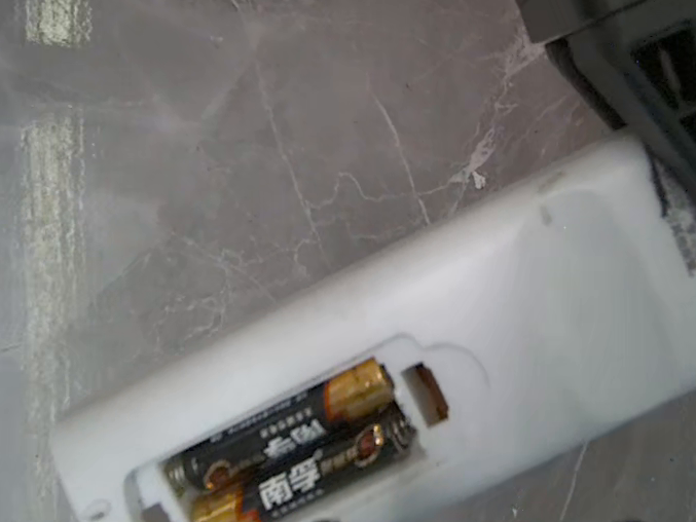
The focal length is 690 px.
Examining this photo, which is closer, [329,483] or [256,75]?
[329,483]

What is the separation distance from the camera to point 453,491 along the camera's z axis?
0.448ft

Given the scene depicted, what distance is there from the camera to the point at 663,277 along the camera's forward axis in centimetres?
12.0

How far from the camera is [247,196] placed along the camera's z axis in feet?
0.980

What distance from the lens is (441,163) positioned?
1.025 ft

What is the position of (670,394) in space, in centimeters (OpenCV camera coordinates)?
(6.1, 2.4, 12.6)

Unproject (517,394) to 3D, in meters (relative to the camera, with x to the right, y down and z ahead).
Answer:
(0.032, 0.023, 0.129)

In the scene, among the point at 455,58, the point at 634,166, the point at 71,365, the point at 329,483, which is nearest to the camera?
the point at 634,166

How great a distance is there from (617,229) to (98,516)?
106 mm

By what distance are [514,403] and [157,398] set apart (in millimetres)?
66

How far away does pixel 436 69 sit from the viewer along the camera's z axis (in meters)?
0.315

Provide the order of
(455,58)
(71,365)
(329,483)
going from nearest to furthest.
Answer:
1. (329,483)
2. (71,365)
3. (455,58)

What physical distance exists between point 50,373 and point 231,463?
0.541ft

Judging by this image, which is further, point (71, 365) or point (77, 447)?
point (71, 365)

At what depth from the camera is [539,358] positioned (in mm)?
127

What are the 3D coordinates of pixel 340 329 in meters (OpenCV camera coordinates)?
(0.000, 0.011, 0.132)

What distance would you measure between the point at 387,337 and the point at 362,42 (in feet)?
0.686

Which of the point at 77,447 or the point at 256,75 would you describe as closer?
the point at 77,447

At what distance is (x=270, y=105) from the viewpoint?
30.3 cm

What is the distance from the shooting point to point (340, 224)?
30.4cm

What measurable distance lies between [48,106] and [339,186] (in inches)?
4.47

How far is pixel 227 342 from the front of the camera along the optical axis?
0.141 metres
